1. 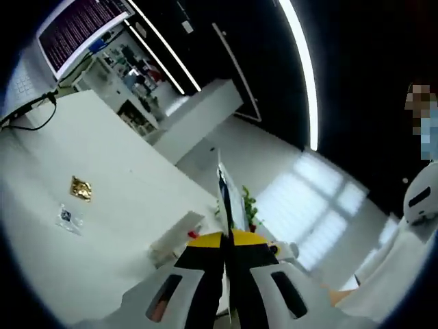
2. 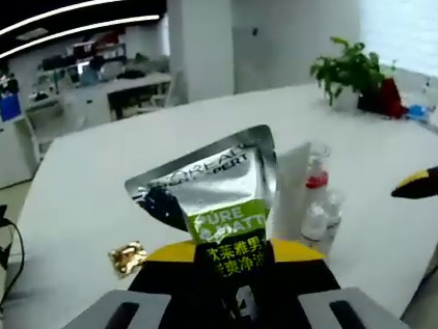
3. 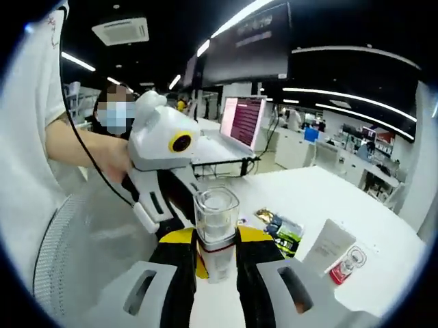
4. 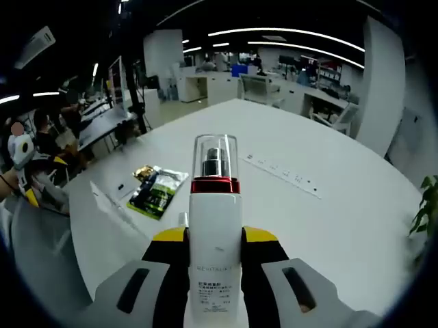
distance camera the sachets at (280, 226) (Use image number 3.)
Approx. 1.3 ft.
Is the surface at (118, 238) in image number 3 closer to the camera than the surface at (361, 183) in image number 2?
Yes.
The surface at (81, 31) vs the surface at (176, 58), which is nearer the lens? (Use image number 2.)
The surface at (176, 58).
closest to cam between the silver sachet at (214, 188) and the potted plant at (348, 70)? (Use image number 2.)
The silver sachet.
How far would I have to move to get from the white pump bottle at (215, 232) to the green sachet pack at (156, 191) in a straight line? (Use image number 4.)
Approx. 1.0 ft.
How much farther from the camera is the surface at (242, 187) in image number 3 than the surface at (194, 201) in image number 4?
1.7 ft.
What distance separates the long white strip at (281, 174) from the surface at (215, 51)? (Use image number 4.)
Approx. 19.9 ft.
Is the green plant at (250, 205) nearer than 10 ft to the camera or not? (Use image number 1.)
Yes.
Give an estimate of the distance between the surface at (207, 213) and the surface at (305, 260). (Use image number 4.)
Approx. 0.9 ft.
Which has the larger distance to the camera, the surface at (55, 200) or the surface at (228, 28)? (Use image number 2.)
The surface at (228, 28).
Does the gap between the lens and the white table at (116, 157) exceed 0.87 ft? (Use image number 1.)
Yes.
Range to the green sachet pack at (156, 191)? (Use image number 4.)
Approx. 1.2 ft.
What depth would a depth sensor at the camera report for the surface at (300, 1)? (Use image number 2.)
Approx. 7.1 ft.
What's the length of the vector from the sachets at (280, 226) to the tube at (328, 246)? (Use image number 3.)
Approx. 0.8 ft.
